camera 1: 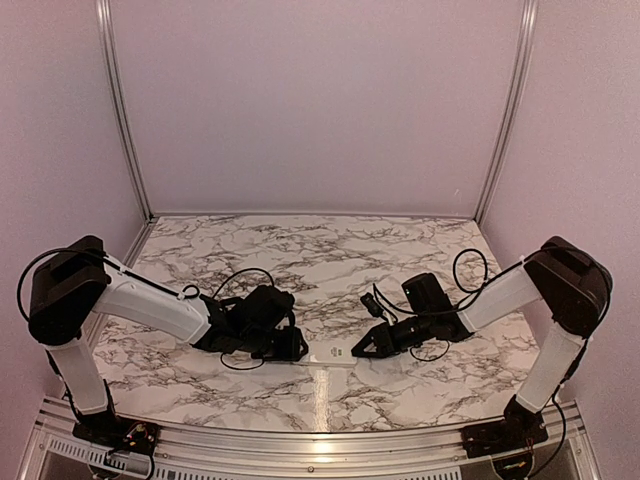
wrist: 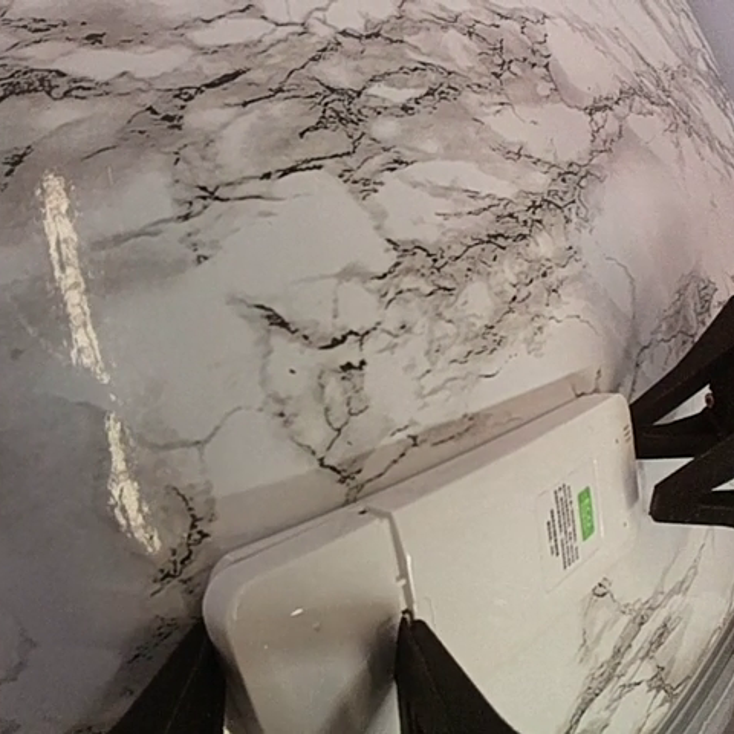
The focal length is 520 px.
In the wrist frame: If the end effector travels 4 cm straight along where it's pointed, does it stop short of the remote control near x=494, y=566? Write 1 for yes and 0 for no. 0
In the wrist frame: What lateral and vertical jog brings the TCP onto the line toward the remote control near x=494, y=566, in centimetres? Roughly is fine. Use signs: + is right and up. 4, 0
